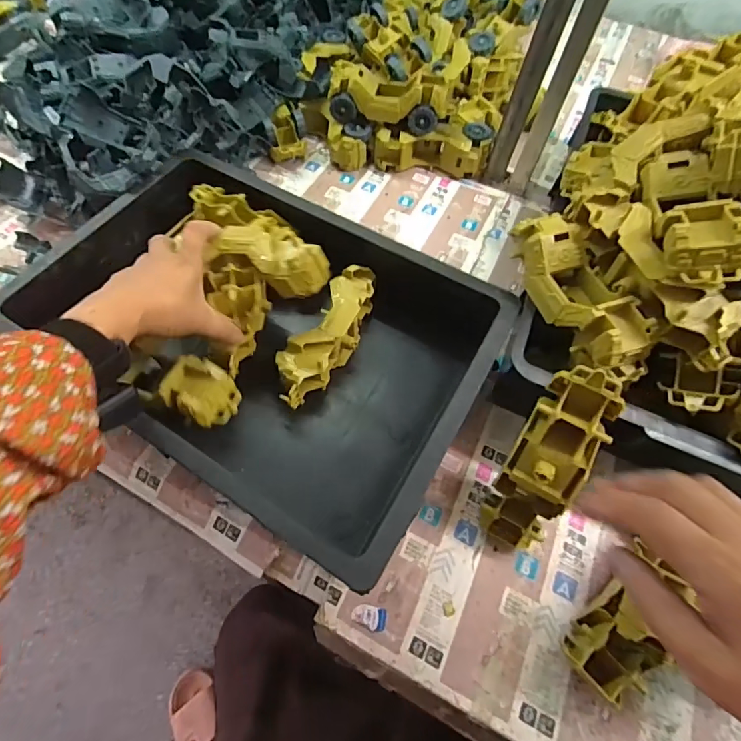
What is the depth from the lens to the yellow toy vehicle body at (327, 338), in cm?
52.2
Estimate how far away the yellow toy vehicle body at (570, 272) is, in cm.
44.9
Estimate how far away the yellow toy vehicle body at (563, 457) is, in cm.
41.0
